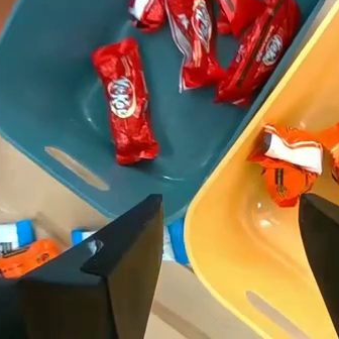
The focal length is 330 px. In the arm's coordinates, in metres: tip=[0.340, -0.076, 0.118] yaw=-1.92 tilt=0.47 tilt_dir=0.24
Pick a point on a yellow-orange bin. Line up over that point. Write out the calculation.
Yellow-orange bin: at (221, 229)
Where the gripper would land: (267, 191)
Offset right in the image ≈ -0.027 m
Offset up in the image ≈ -0.023 m
Image right, in the arm's axes = (cos(yaw), sin(yaw)) = (cos(-1.92), sin(-1.92)) = (-0.342, -0.940)
Image up, in the arm's axes = (-sin(yaw), cos(yaw)) = (0.940, -0.342)
Move = offset right · image right + offset up · image up = -0.027 · (-0.342, -0.940) + (-0.023) · (0.940, -0.342) = (-0.012, 0.033) m
Goal = tip + move = (0.340, -0.076) + (-0.012, 0.033) = (0.328, -0.043) m
Length of the move = √((-0.012)² + 0.033²) = 0.035 m
Already lined up (within 0.02 m)? 0.035 ≥ 0.02, so no
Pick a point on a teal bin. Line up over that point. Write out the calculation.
Teal bin: at (40, 88)
Where the gripper would land: (267, 191)
Offset right in the image ≈ -0.146 m
Offset up in the image ≈ 0.066 m
Image right, in the arm's axes = (cos(yaw), sin(yaw)) = (cos(-1.92), sin(-1.92)) = (-0.342, -0.940)
Image up, in the arm's axes = (-sin(yaw), cos(yaw)) = (0.940, -0.342)
Move = offset right · image right + offset up · image up = -0.146 · (-0.342, -0.940) + 0.066 · (0.940, -0.342) = (0.112, 0.115) m
Goal = tip + move = (0.340, -0.076) + (0.112, 0.115) = (0.452, 0.039) m
Length of the move = √(0.112² + 0.115²) = 0.161 m
Already lined up (within 0.02 m)? 0.161 ≥ 0.02, so no
